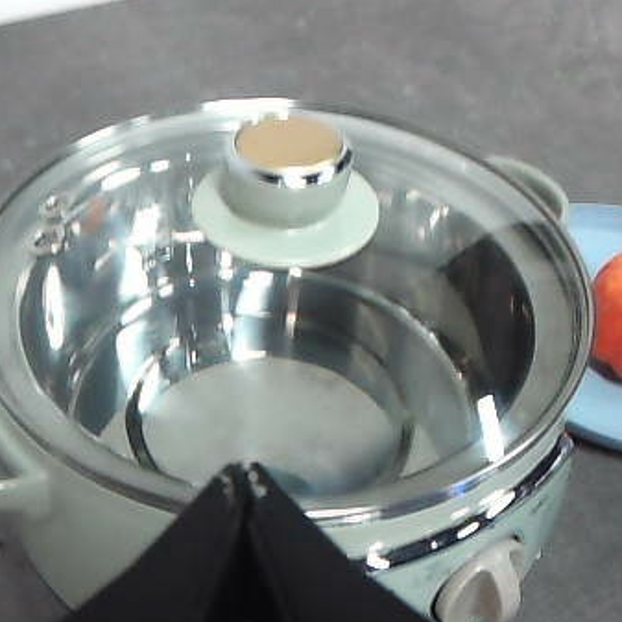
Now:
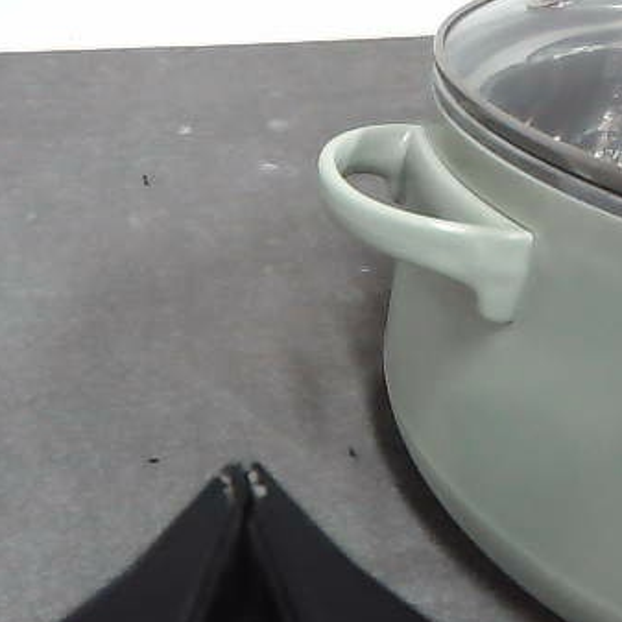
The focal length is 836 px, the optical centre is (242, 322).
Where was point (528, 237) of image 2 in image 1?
[44, 478]
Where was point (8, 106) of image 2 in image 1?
out of view
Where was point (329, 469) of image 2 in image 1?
out of view
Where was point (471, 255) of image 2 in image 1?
[10, 497]
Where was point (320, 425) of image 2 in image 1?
out of view
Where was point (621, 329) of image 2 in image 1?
[109, 532]
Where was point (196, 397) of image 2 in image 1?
out of view
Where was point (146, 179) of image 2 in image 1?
out of view
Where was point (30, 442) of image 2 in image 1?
out of view
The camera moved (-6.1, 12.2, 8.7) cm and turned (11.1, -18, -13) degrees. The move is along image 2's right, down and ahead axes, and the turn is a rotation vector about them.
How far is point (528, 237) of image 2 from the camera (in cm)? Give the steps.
In image 1: (44, 478)
Lens distortion: small
With the camera's turn undone = (44, 478) rotated by (-11.1, 18, 13) degrees = (256, 625)
Disparity in y = 625 − 237 = 388 px
Pixels from centre = 625 − 322 = 303 px
Depth = (focal length × move down − pixels from centre × move ahead) / disparity = (836 × 12.2 − 303 × 8.7) / 388 = (10199.2 − 2636.1) / 388 = 7563.1 / 388 = 19.5 cm
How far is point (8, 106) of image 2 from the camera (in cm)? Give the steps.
In image 1: out of view, so can't triangulate
Depth by eye ≈ 61.8 cm
